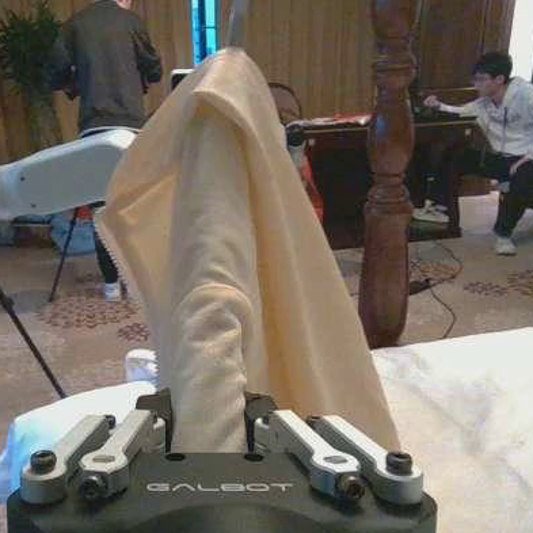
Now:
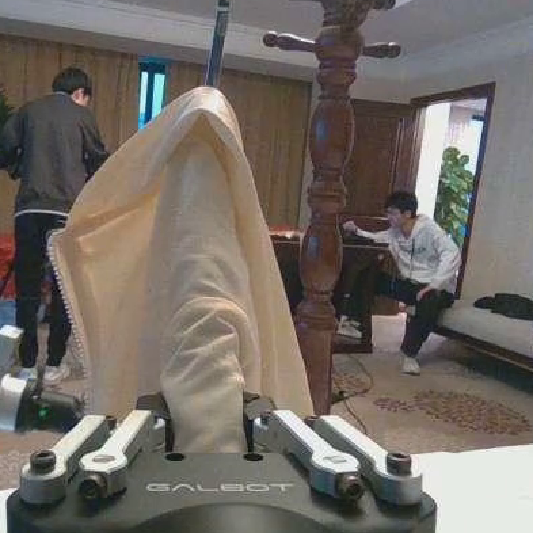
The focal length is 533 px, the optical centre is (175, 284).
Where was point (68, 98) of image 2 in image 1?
[113, 3]
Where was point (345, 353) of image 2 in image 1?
[430, 240]
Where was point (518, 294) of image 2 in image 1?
out of view
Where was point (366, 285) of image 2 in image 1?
[452, 165]
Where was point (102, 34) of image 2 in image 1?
out of view
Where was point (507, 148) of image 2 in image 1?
out of view
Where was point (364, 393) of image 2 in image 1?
[452, 279]
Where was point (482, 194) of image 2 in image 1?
out of view
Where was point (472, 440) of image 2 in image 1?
out of view
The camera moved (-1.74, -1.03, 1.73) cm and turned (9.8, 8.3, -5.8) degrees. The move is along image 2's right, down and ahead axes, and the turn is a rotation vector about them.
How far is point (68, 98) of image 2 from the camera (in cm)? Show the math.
Same point in image 1: (113, 3)
Lens distortion: small
Corrected for the turn = (113, 3) rotated by (-9.8, -8.3, 5.8) degrees = (63, 98)
Parallax in x = 63 - 68 = -5 px, too small to triangulate
Depth ≈ 272.6 cm
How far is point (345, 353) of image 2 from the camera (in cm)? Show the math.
Same point in image 1: (430, 240)
Lens distortion: small
Corrected for the turn = (430, 240) rotated by (-9.8, -8.3, 5.8) degrees = (340, 352)
Parallax in x = 340 - 345 = -5 px, too small to triangulate
Depth ≈ 381.9 cm
